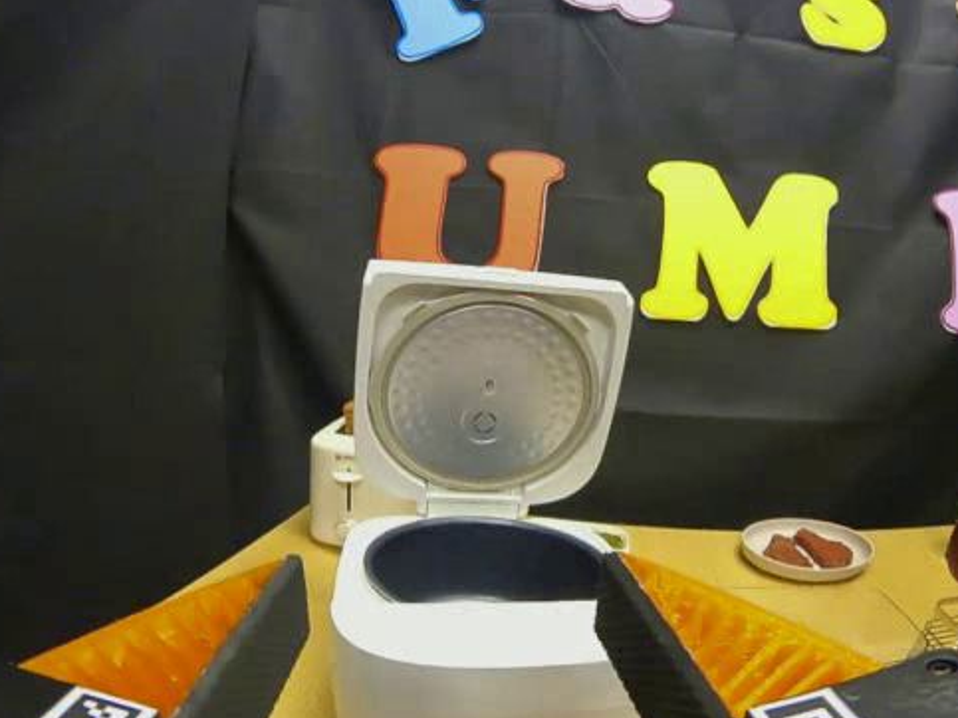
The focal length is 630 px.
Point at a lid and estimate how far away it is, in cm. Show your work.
Location: (492, 344)
Opposite edges: (356, 383), (616, 400)
Apparent span = √((616 − 356)² + (400 − 383)²) = 261 px
Actual span ≈ 21.8 cm
Distance from the camera = focal length × actual span / apparent span = 630 × 21.8 / 261 = 52.6 cm
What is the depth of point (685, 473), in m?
0.97
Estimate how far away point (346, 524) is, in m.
0.70
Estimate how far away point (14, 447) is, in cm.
66.1
